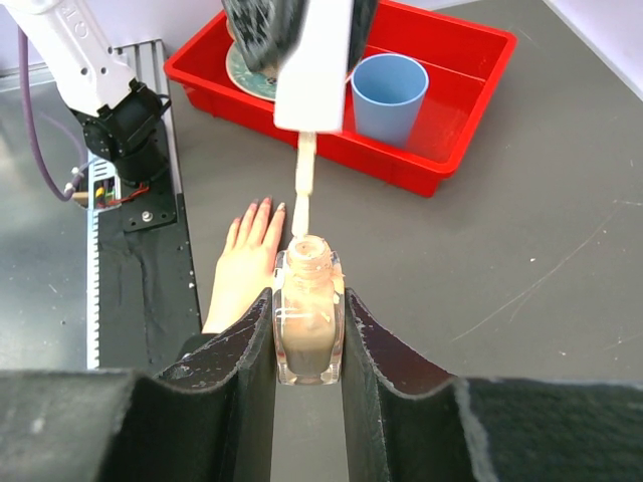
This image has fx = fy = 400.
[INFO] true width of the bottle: 2cm
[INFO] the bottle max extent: 5cm
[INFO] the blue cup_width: 8cm
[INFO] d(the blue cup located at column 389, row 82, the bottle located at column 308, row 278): 44cm
